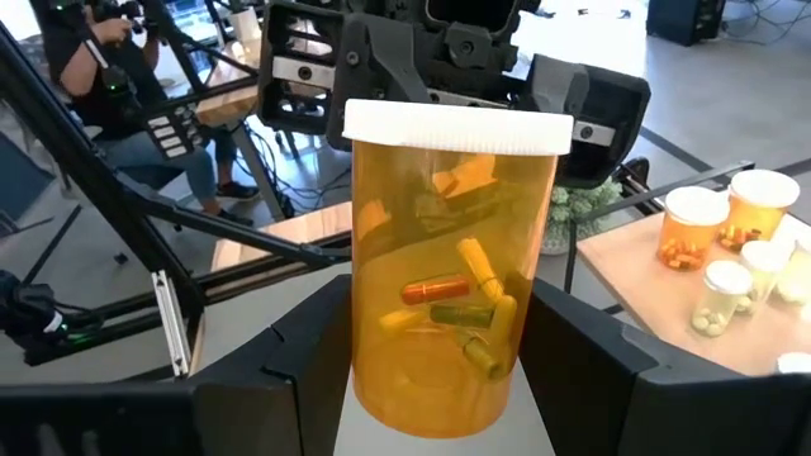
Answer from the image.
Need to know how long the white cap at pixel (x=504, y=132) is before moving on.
42 mm

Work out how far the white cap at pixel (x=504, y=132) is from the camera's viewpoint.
71 mm

